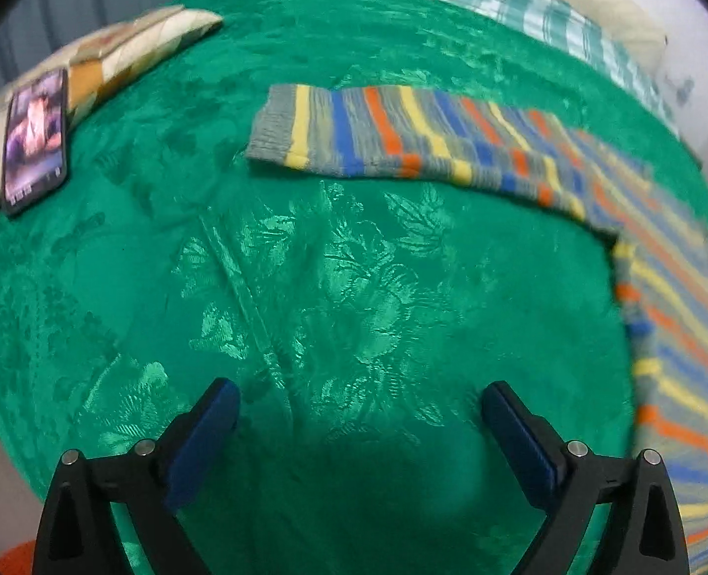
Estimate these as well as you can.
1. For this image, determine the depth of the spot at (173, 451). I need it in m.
0.06
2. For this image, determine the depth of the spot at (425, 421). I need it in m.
0.10
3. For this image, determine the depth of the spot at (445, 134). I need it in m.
0.17
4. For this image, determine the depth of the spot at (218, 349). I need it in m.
0.11
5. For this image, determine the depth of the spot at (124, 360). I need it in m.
0.10
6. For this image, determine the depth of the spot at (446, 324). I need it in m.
0.12
